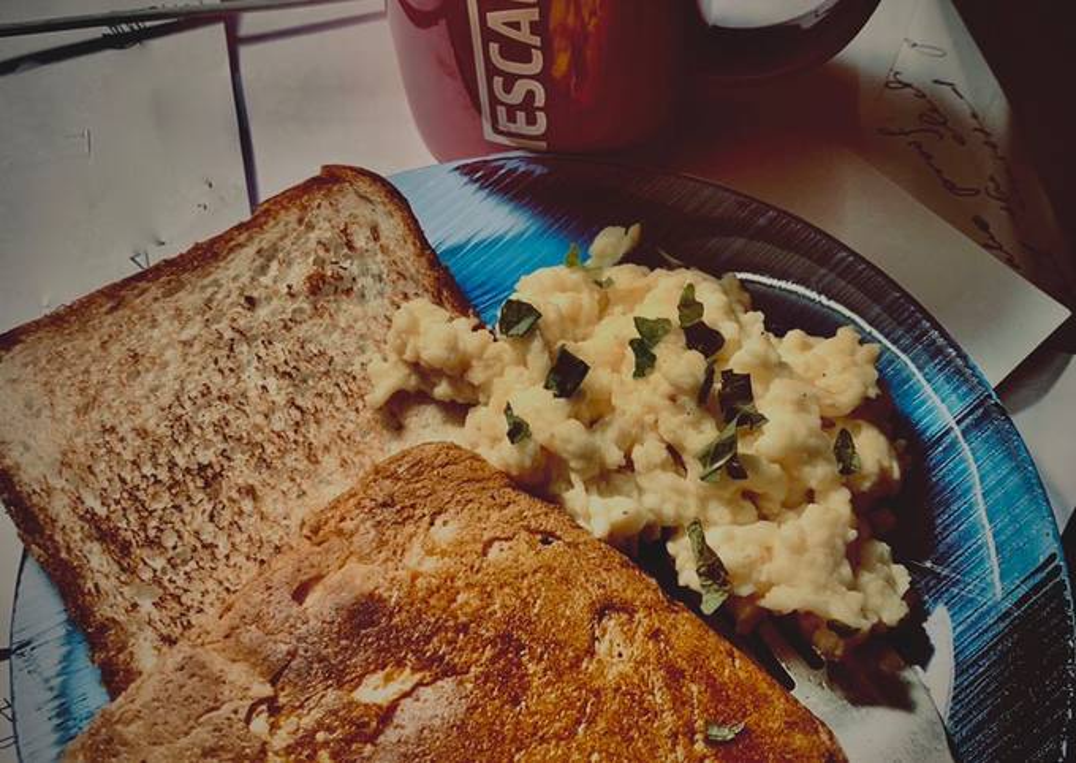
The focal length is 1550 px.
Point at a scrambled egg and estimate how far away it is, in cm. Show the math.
Position in the image: (673, 431)
Opposite edges: (407, 303), (905, 573)
Size in pixels = √((905 - 407)² + (573 - 303)²) = 566 px
True size ≈ 13.0 cm
Depth = focal length × true size / size in pixels = 1550 × 13.0 / 566 = 35.6 cm
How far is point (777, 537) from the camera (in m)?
0.347
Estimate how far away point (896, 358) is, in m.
0.391
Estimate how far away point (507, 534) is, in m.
0.344
